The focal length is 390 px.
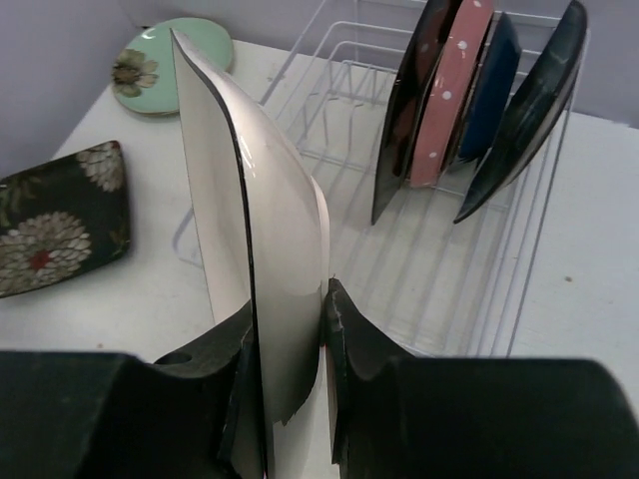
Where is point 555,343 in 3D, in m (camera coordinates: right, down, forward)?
(0.237, 0.099, 0.389)

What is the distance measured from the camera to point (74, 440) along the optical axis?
30 mm

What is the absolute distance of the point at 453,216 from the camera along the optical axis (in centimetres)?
45.7

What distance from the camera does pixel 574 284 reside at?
408mm

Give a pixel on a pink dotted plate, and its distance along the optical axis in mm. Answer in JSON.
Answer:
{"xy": [454, 90], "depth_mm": 323}

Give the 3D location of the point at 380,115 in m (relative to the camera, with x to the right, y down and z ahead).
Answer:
(0.082, -0.176, 0.527)

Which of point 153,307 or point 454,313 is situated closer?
point 454,313

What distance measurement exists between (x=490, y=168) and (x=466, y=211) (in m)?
0.048

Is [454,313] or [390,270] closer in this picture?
[454,313]

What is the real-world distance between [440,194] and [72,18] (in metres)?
0.610

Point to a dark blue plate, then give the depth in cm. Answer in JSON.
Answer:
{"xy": [496, 85], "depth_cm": 35.4}

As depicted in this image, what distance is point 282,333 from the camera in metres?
0.106

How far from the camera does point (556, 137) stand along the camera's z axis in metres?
0.480

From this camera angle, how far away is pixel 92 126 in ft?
1.971

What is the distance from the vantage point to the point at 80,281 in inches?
19.57

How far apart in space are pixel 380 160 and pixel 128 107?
0.443 metres

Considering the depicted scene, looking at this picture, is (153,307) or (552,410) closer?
(552,410)

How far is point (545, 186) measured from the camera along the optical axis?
0.456 meters

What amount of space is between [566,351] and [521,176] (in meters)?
0.205
